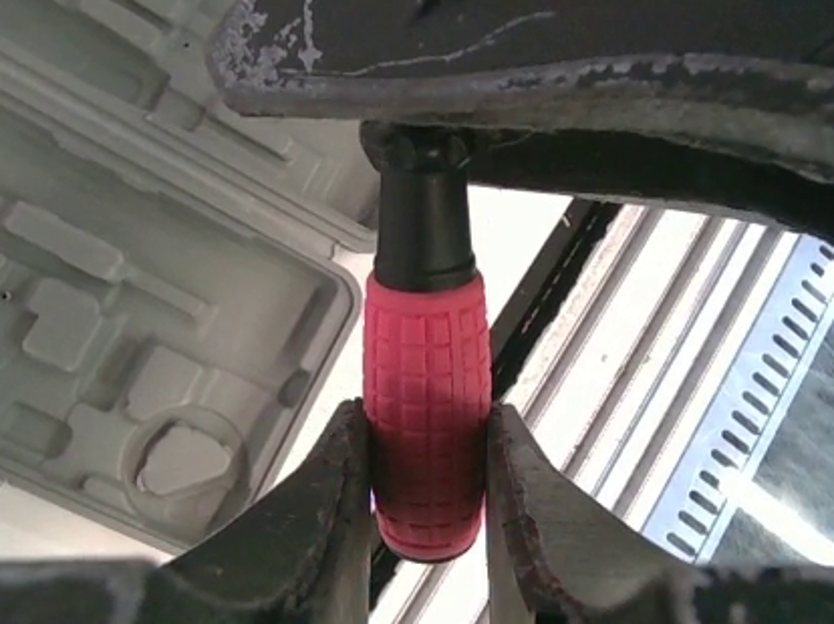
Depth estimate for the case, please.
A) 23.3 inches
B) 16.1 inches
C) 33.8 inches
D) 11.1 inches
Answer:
D
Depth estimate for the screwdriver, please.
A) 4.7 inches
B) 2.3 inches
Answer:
A
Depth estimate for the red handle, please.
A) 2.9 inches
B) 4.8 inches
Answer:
B
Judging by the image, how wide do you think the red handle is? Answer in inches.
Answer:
0.8 inches
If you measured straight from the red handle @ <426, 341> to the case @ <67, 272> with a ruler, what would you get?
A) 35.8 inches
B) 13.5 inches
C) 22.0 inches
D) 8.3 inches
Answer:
D
